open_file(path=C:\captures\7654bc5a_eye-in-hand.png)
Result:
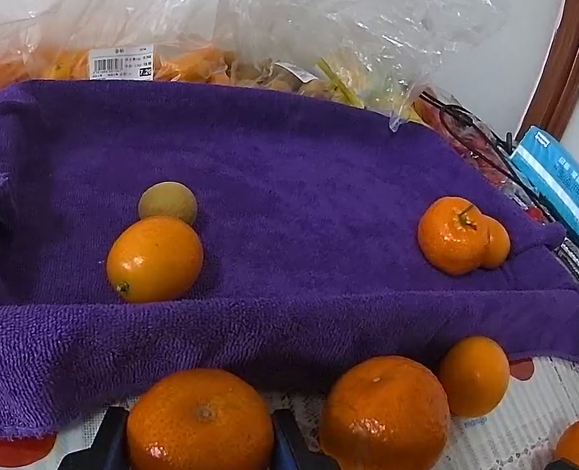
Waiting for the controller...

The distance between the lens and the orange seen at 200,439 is 3.3 in.
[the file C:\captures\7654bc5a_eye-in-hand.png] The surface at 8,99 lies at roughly 7.3 in from the camera.
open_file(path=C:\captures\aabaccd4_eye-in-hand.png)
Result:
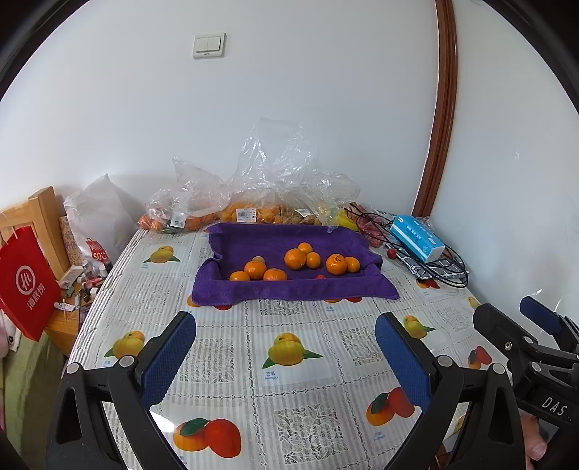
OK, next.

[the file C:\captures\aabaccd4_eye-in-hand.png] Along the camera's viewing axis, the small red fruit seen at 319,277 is 16.3 in out.
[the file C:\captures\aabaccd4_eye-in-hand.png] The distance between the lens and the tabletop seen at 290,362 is 11.2 in.
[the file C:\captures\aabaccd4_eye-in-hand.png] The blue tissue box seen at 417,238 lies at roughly 20.7 in from the camera.
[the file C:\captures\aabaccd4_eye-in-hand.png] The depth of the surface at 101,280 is 20.6 in.
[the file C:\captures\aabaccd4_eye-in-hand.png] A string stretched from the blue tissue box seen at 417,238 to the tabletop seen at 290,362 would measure 18.4 in.
